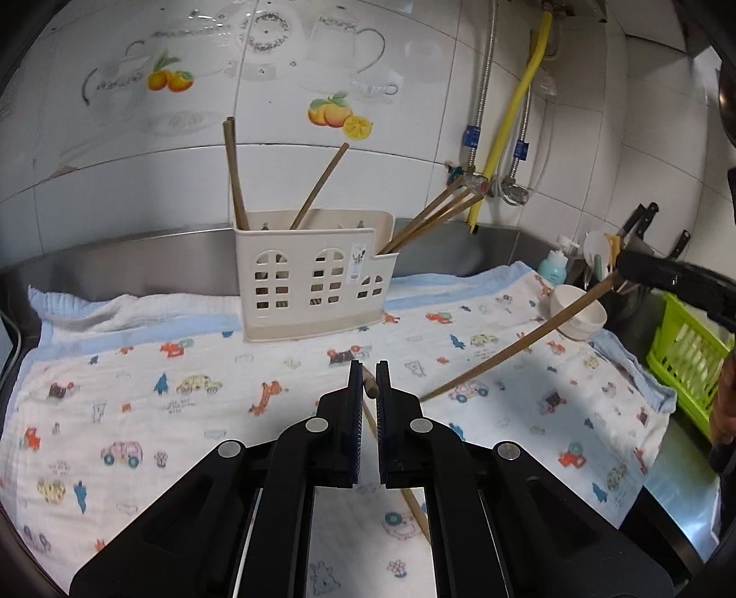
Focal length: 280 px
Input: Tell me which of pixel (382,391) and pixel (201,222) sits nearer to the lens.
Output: pixel (382,391)
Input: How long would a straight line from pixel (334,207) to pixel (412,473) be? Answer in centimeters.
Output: 40 cm
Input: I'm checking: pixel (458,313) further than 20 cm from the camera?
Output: yep
